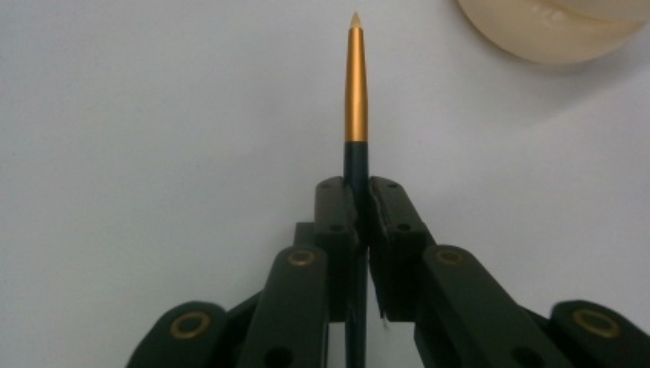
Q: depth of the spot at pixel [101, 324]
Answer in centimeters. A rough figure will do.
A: Around 12 cm.
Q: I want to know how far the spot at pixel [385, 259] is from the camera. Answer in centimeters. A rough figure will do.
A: Around 8 cm.
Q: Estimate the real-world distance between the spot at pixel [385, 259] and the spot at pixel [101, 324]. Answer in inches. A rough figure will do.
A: Around 4 in.
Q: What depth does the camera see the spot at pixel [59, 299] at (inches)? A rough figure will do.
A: Around 5 in.
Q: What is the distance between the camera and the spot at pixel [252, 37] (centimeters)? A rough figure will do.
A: Around 15 cm.
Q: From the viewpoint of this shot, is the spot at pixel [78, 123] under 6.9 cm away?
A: No.
